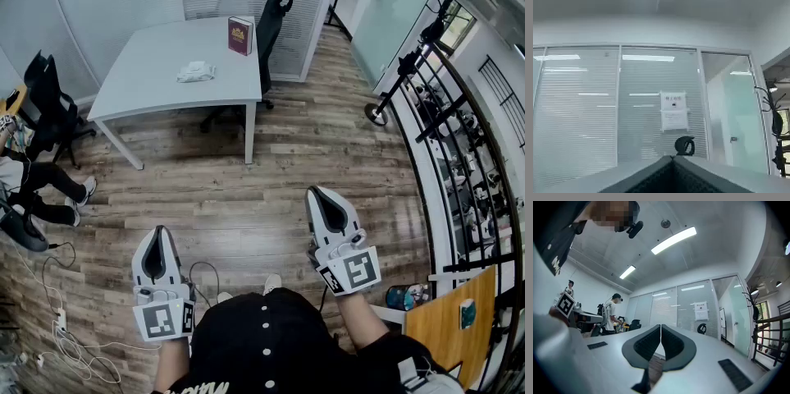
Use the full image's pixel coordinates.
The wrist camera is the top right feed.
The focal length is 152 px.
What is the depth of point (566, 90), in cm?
168.0
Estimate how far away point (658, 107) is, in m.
1.83
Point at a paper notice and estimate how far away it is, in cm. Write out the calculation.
Pixel: (676, 115)
Edges: (673, 93), (675, 129)
Size in the image = √((675 - 673)² + (129 - 93)²) = 36 px
Actual size ≈ 44.9 cm
Depth = focal length · actual size / size in the image = 152 · 44.9 / 36 = 189.6 cm
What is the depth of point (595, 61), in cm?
188.6
